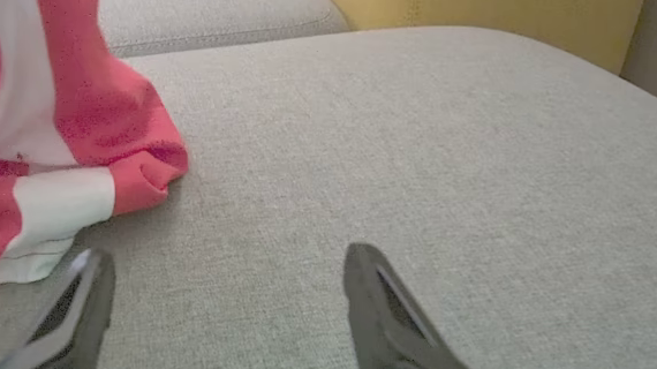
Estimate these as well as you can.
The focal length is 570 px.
Give the depth of the surface at column 465, row 130 relative to the camera. Answer in a sentence.
Answer: The depth is 339 millimetres.
Give the depth of the surface at column 80, row 46 relative to the camera. Answer in a sentence.
Answer: The depth is 211 millimetres.
Give the depth of the surface at column 363, row 27 relative to the camera. Answer in a sentence.
Answer: The depth is 731 millimetres.
Give the depth of the surface at column 269, row 367 relative to the camera. Answer in a sentence.
Answer: The depth is 195 millimetres.
Give the depth of the surface at column 629, row 144 relative to the camera. Answer in a sentence.
Answer: The depth is 342 millimetres.
